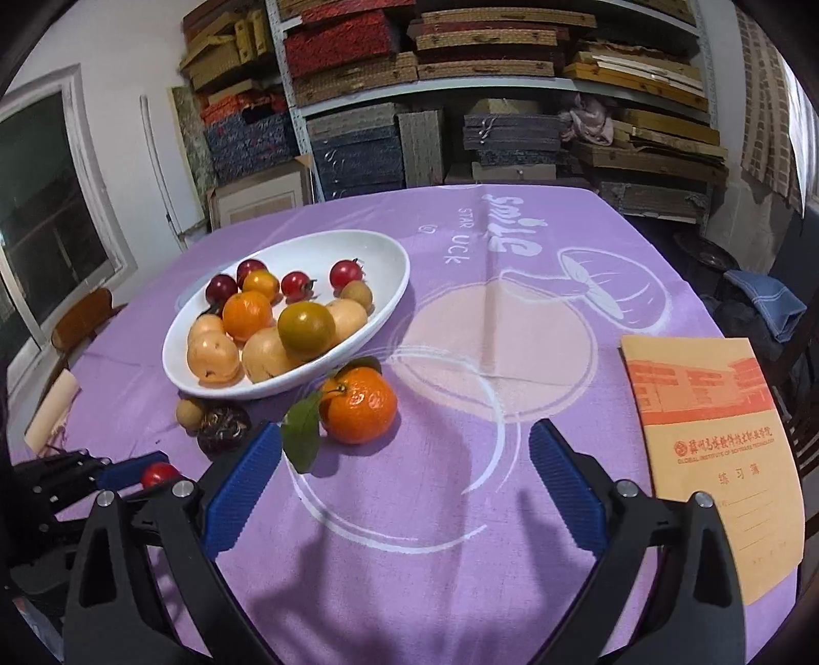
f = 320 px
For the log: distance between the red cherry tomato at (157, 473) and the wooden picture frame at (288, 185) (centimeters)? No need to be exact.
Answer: About 136 centimetres.
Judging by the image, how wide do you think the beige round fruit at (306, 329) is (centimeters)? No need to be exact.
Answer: I'd estimate 4 centimetres.
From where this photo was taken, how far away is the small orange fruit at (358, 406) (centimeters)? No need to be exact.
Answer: That's 16 centimetres.
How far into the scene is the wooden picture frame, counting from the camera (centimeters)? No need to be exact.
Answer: The wooden picture frame sits about 121 centimetres away.
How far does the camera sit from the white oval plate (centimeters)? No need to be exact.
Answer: Its depth is about 30 centimetres.
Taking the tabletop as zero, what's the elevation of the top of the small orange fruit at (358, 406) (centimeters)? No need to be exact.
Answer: Its top is 4 centimetres up.
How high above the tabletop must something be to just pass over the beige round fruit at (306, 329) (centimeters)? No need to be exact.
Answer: Its top is 6 centimetres up.
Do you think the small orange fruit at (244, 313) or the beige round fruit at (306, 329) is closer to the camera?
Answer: The beige round fruit is in front.
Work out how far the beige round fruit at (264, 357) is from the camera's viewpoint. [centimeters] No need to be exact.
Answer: Around 19 centimetres.
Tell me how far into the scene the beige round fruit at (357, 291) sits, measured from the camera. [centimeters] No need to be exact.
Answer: It's about 25 centimetres away.
